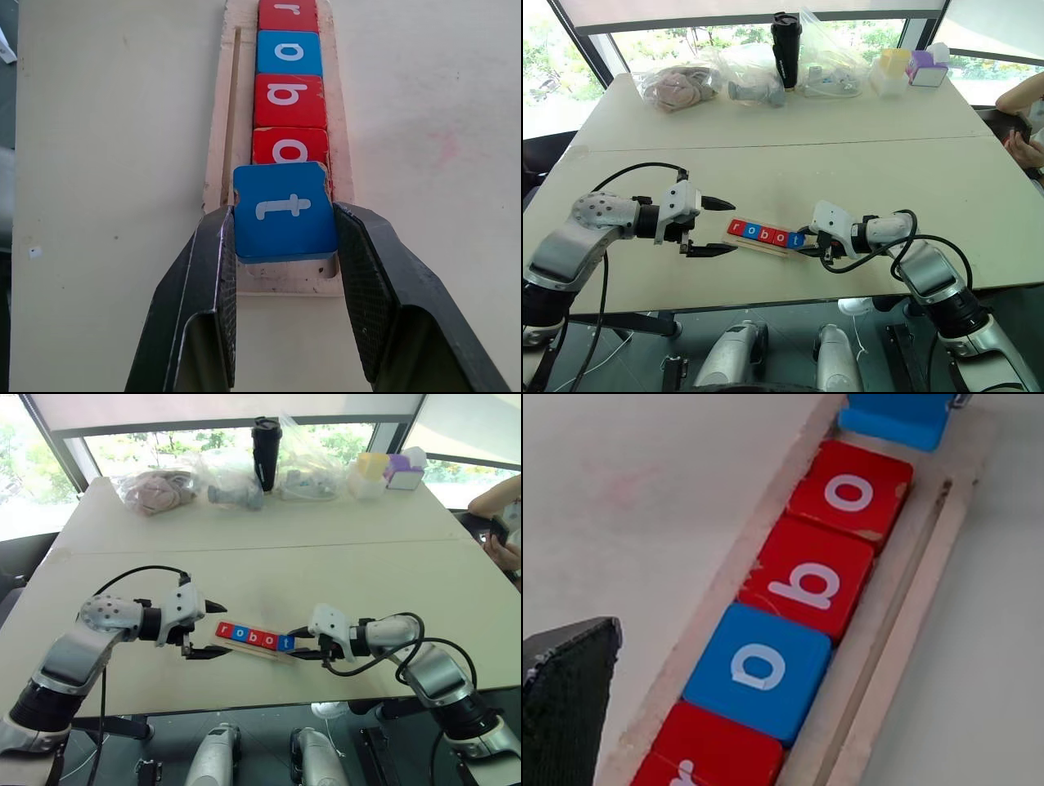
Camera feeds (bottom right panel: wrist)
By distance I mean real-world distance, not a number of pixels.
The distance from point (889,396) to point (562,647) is 135 mm.
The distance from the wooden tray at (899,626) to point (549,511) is 119 mm.
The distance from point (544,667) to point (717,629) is 97 mm.
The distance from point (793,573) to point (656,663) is 46 mm.
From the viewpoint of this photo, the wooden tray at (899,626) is 175 mm away.
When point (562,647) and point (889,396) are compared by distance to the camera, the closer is point (562,647).
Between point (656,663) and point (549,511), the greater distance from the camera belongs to point (549,511).
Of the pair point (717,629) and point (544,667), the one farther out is point (717,629).
